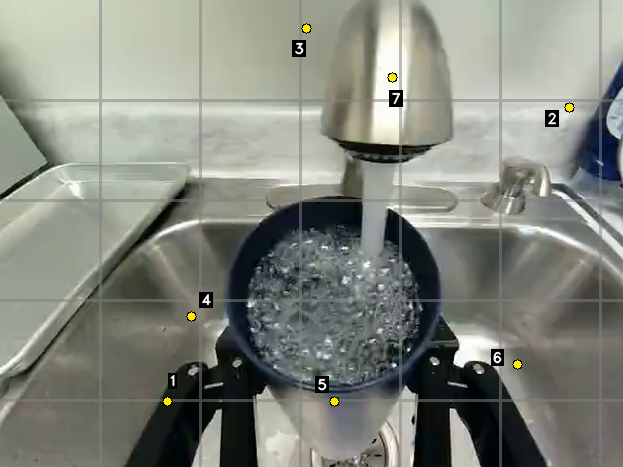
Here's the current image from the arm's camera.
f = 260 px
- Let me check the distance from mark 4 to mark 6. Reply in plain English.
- They're about 48.1 cm apart.
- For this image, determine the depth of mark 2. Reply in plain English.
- Mark 2 sits about 34.7 cm away.
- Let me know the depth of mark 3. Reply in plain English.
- Maybe 33.8 cm.
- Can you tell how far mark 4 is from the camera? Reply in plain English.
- Maybe 38.6 cm.
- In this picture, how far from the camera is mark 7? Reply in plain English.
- 8.9 cm or so.
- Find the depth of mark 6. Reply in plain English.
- Mark 6 sits about 33.9 cm away.
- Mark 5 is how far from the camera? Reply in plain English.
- The depth is 8.5 cm.
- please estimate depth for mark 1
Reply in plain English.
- Depth: 10.7 cm.
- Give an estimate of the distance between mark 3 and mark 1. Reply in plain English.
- My estimate is 40.2 cm.
